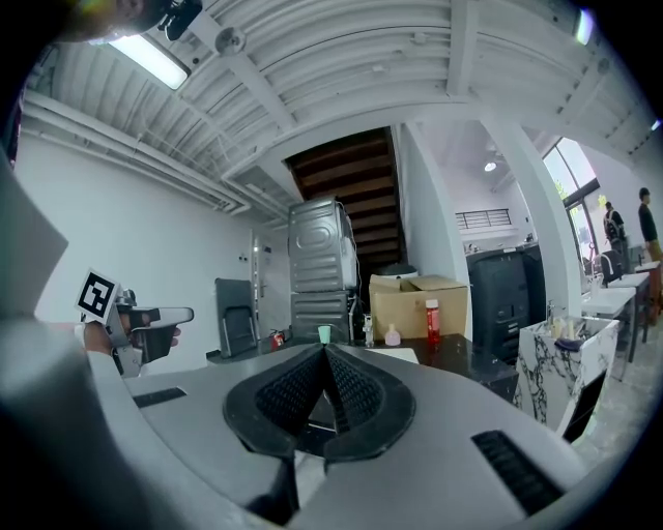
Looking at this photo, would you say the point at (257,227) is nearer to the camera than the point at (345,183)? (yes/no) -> No
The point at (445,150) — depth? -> Around 8.6 ft.
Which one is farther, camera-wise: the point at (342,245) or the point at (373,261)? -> The point at (373,261) is the more distant one.
